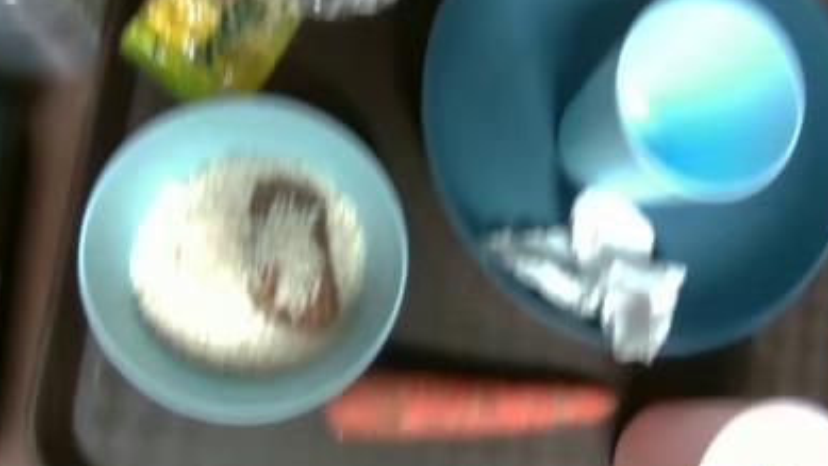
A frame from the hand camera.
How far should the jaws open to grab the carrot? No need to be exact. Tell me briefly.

The width of the carrot is 3 centimetres.

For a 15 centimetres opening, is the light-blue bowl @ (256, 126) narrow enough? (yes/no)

Yes

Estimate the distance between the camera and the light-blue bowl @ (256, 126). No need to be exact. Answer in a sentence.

In this image, the depth of the light-blue bowl @ (256, 126) is roughly 28 centimetres.

